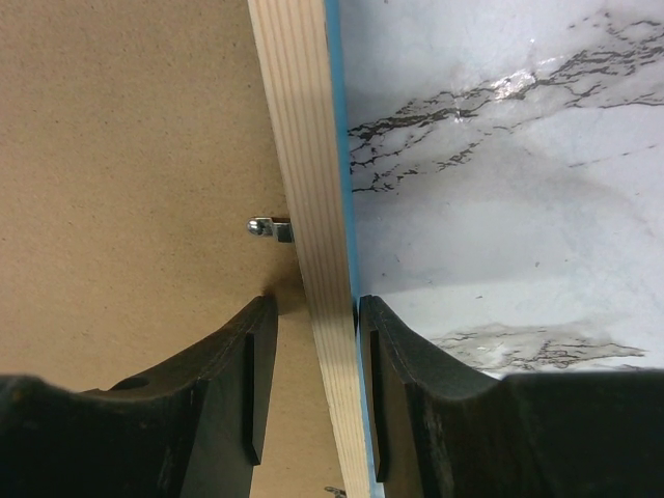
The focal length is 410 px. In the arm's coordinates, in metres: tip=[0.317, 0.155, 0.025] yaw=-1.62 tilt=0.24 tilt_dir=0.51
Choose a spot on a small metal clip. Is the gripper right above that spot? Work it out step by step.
Small metal clip: pixel (264, 227)
Going straight down, the gripper lands at: (318, 305)
Offset right in the image ≈ -0.019 m
Offset up in the image ≈ 0.028 m
Image right, in the arm's axes = (cos(yaw), sin(yaw)) = (cos(-1.62), sin(-1.62)) = (-0.049, -0.999)
Image up, in the arm's axes = (-sin(yaw), cos(yaw)) = (0.999, -0.049)
Move = offset right × image right + offset up × image up = -0.019 × (-0.049, -0.999) + 0.028 × (0.999, -0.049) = (0.029, 0.018) m
Target = tip + move = (0.317, 0.155) + (0.029, 0.018) = (0.346, 0.173) m
Distance to move = √(0.029² + 0.018²) = 0.034 m
Lined up (within 0.02 m)? 0.034 ≥ 0.02, so no
